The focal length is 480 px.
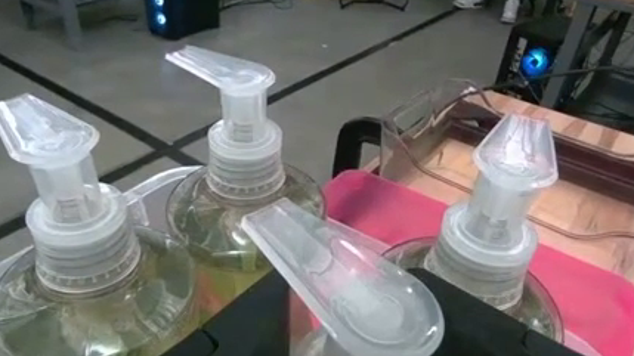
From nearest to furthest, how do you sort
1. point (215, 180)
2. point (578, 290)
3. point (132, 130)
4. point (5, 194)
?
point (215, 180)
point (578, 290)
point (5, 194)
point (132, 130)

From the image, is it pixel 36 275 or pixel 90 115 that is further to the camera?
pixel 90 115

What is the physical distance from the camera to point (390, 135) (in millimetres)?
521

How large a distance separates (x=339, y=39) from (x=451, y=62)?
0.800m

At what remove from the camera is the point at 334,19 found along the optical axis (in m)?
3.806

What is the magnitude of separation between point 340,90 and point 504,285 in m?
2.682

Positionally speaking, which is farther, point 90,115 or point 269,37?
point 269,37

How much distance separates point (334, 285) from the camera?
8.7cm

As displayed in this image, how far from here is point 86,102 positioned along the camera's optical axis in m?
2.448

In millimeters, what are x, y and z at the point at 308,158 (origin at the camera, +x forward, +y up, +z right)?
(2147, 83, -40)

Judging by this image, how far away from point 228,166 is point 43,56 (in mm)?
3259

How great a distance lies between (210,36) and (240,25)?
0.302 meters

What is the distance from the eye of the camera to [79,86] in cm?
260.3

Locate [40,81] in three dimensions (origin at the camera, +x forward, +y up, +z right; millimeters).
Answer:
(2636, 529, -1526)

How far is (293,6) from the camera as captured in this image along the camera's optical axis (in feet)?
13.244

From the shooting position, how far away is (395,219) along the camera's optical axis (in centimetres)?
43.5

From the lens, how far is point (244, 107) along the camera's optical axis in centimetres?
15.7

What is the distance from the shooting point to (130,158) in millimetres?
2048

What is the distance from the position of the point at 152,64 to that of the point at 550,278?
2.895m

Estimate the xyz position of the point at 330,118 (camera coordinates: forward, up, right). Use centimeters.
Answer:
(247.1, 29.7, 6.7)

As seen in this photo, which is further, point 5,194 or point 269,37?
point 269,37

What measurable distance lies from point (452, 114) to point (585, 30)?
1.272 metres

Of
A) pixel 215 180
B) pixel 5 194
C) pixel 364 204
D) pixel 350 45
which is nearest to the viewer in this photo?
pixel 215 180
